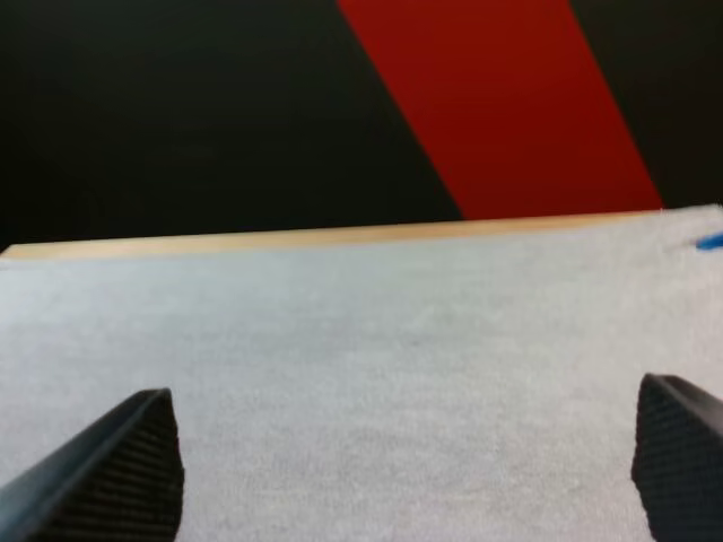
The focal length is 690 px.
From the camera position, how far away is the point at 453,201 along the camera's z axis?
1.052 meters

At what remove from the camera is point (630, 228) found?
0.704m

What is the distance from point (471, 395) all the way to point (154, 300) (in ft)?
1.270

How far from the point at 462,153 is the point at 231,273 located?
0.412 m

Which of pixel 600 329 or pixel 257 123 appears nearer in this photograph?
pixel 600 329

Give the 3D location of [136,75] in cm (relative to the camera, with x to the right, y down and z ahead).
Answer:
(-35.6, -31.5, 105.7)

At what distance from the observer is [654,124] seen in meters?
0.918

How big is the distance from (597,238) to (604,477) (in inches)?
11.80

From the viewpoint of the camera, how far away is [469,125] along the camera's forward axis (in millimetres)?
980

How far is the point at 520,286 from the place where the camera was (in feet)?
2.172

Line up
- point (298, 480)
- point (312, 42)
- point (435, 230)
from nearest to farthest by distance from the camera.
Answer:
point (298, 480) < point (435, 230) < point (312, 42)

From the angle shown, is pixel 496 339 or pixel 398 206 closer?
pixel 496 339

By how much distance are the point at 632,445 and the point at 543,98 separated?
1.895 ft

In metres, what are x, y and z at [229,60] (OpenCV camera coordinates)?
(-0.203, -0.322, 1.007)

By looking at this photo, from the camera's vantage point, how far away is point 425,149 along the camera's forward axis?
3.338 ft

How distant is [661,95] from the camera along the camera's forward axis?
2.938 ft

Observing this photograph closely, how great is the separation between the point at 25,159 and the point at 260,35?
20.45 inches

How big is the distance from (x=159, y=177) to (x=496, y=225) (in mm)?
638

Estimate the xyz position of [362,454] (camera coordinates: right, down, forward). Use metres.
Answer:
(-0.006, 0.131, 0.523)

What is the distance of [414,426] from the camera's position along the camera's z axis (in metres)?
0.538

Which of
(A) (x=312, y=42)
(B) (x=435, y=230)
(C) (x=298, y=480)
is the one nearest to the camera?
(C) (x=298, y=480)

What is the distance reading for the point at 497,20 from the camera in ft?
2.928

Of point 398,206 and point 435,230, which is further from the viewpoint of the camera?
point 398,206
